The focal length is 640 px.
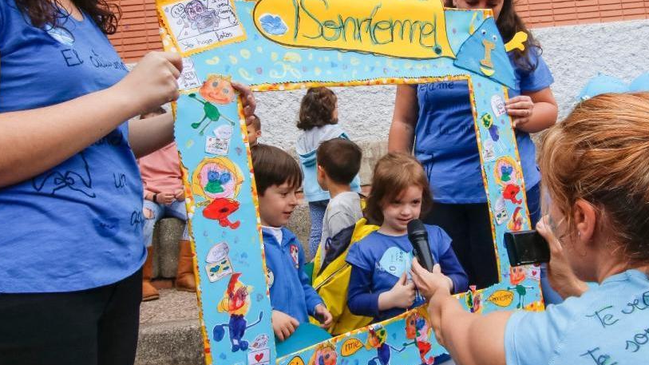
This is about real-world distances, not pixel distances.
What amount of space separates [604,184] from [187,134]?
103 centimetres

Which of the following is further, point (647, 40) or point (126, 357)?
point (647, 40)

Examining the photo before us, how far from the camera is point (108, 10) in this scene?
1.66m

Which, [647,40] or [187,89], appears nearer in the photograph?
[187,89]

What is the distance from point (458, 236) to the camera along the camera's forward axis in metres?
2.54

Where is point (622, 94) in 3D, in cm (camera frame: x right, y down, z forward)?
(61, -18, 128)

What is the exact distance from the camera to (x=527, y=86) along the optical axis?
264 cm

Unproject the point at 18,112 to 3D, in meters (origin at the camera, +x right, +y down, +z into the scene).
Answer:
(-0.52, -0.12, 1.14)

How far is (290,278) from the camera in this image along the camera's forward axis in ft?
7.64

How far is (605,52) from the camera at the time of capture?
6366mm

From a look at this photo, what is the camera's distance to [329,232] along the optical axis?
127 inches

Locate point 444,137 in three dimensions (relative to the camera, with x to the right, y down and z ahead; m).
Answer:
(0.48, -0.18, 2.54)

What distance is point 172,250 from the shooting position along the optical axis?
4.18 m

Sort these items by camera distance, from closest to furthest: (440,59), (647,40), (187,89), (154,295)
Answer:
(187,89), (440,59), (154,295), (647,40)

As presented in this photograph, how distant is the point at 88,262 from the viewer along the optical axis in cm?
122

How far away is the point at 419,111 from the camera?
2677 mm

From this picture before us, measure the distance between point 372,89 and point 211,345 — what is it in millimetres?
4201

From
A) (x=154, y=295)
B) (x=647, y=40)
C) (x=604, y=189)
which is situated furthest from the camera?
(x=647, y=40)

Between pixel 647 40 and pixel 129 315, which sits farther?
pixel 647 40

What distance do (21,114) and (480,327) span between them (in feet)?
3.04

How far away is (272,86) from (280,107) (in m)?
3.73

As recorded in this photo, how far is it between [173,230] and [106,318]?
9.45 feet

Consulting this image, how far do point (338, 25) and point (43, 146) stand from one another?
1.18 m
